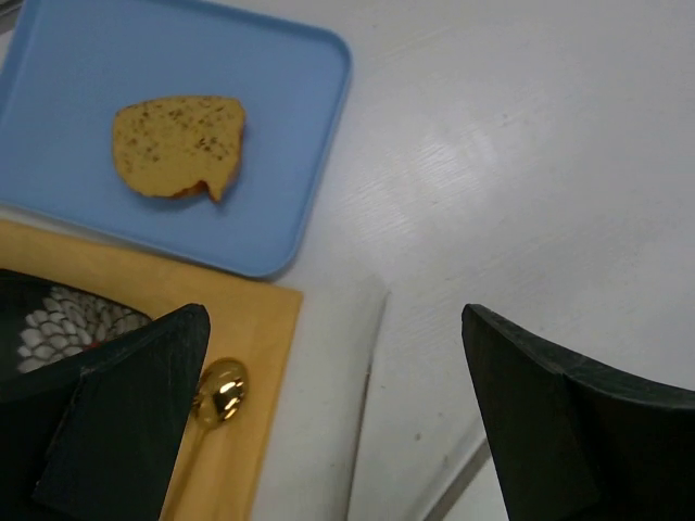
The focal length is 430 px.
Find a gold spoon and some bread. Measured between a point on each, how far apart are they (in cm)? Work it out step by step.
Gold spoon: at (223, 388), depth ≈ 34.1 cm
Bread: at (177, 143), depth ≈ 34.0 cm
Gap in the image plane ≈ 20.0 cm
Depth gap = 34.1 − 34.0 = 0.1 cm
Straight-line distance = √(gap in the image plane² + depth gap²) = √(20.0² + 0.1²) = 20.0 cm
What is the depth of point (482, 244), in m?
0.342
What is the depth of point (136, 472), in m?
0.101
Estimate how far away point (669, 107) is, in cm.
34.2
